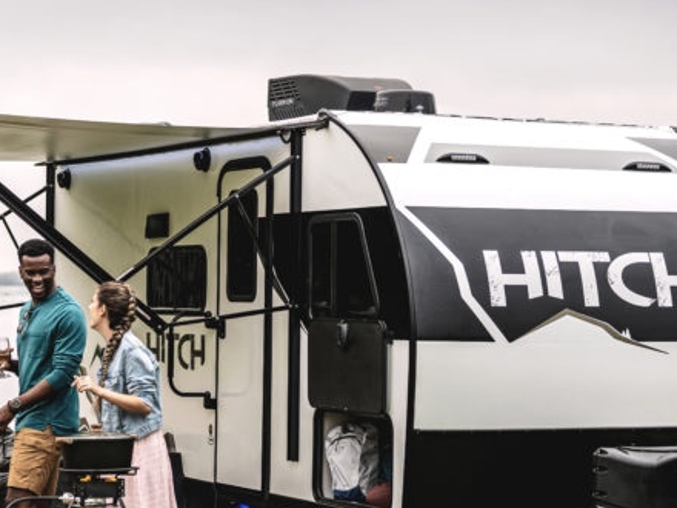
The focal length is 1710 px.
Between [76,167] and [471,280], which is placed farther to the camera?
[76,167]

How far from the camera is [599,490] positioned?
328 inches

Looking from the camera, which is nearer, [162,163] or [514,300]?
[514,300]

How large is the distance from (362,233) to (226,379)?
1.54 metres

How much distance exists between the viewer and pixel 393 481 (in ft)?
27.1

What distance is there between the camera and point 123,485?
7541mm

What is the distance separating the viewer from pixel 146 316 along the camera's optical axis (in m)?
9.81

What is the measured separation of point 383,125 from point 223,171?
4.11 feet

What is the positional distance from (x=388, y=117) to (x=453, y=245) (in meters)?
0.96

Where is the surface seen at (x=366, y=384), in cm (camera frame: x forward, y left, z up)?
(831, -14, -63)

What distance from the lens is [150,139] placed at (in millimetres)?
9546

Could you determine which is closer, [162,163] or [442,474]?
[442,474]

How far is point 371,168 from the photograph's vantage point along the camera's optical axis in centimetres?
849

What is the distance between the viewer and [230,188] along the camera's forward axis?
31.6ft

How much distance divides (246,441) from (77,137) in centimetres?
194

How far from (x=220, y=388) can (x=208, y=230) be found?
92 cm

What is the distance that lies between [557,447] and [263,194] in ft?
6.94

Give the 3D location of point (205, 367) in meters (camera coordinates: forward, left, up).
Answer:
(9.75, 0.76, -0.65)

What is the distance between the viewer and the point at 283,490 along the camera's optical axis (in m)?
9.02

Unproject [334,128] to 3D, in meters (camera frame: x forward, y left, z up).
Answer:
(8.81, 0.02, 0.64)

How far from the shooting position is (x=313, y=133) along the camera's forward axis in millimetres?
8980
